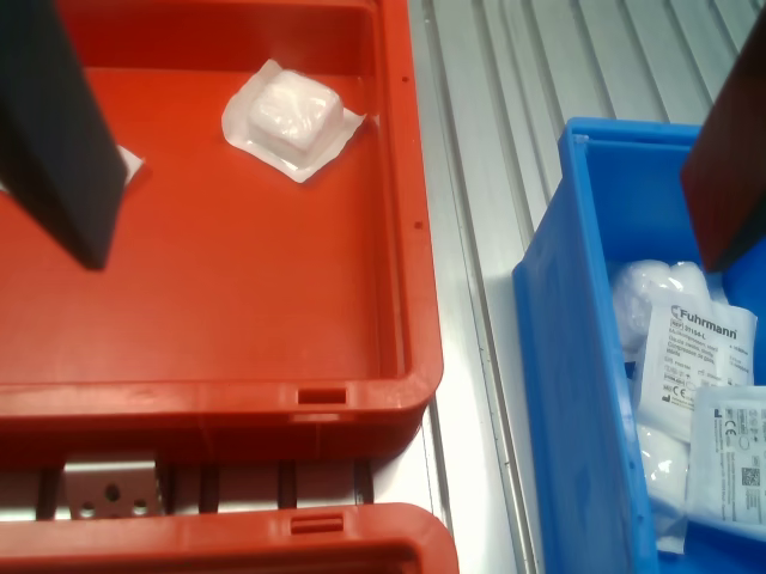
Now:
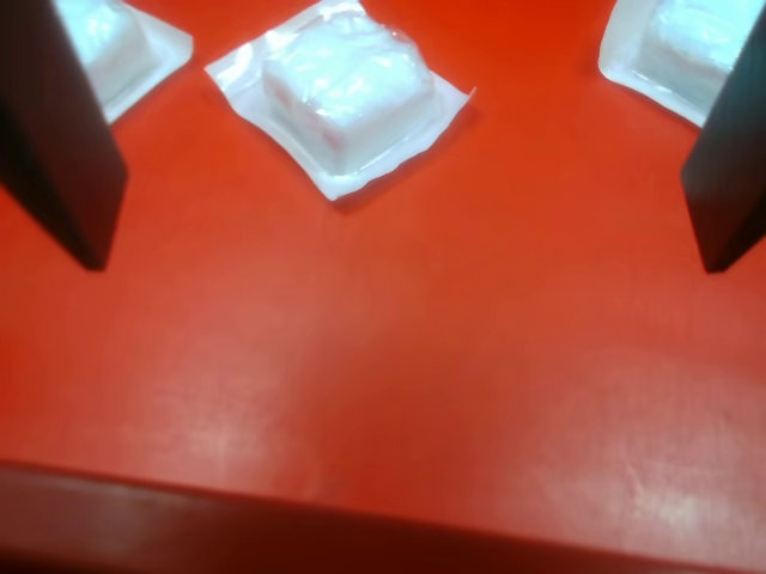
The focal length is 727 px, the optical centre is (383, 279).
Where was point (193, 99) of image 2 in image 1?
out of view
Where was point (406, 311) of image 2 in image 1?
[107, 296]
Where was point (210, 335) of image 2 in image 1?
out of view
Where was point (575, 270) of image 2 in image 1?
[209, 262]
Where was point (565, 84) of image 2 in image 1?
[207, 148]
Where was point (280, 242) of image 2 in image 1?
[25, 263]
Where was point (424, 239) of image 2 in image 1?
[118, 252]
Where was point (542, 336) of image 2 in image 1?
[188, 301]
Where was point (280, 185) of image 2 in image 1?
[23, 228]
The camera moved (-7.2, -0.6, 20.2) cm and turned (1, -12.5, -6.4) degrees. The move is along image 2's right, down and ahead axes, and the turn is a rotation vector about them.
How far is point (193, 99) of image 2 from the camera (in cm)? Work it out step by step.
Same point in image 1: out of view, so can't triangulate
Depth ≈ 29.4 cm
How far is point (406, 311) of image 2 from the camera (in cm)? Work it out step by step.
Same point in image 1: (107, 296)
Lens distortion: small
Without the rotation = (107, 296) rotated by (-1, 12.5, 6.4) degrees = (276, 287)
Shift in x = 276 − 406 = -130 px
Pixels from centre = 276 − 383 = -107 px
Depth = (focal length × move right − pixels from centre × move ahead) / shift = (727 × (-7.2) − (-107) × 20.2) / (-130) = (-5234.4 − (-2161.4)) / (-130) = -3073 / (-130) = 23.6 cm
